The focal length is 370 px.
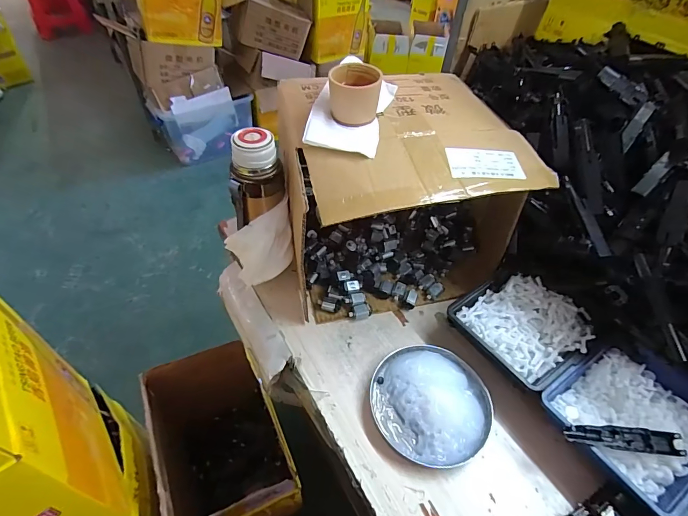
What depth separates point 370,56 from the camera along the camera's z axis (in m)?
2.252

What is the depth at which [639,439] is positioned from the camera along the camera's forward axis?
15.34 inches

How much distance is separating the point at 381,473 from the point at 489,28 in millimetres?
709

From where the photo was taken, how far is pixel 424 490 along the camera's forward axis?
398 millimetres

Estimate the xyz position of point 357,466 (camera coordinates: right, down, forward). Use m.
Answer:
(0.015, 0.231, 0.409)

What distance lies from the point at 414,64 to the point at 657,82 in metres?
1.911

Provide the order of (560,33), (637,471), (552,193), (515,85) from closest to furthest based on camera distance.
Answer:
(637,471) < (552,193) < (515,85) < (560,33)

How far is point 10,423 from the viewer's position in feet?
1.202

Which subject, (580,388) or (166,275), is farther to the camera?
(166,275)

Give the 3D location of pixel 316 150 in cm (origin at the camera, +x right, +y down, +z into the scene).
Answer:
(-3.3, -12.6, 43.3)

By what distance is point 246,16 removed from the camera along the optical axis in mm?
1620

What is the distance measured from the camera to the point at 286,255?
53.0 centimetres

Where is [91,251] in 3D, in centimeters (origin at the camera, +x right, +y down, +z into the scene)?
(-103.0, -2.5, 149.9)

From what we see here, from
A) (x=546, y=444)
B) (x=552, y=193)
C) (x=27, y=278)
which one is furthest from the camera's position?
(x=27, y=278)

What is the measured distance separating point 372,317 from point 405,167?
22.5 cm

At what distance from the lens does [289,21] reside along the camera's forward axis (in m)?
1.671

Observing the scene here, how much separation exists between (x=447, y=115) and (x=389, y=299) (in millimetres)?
272

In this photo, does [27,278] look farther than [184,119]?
No

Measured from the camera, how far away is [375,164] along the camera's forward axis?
1.405ft

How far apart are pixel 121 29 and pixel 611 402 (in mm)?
1919

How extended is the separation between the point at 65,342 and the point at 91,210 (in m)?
0.720

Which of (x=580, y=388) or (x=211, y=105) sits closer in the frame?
(x=580, y=388)

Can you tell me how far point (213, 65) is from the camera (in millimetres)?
1667
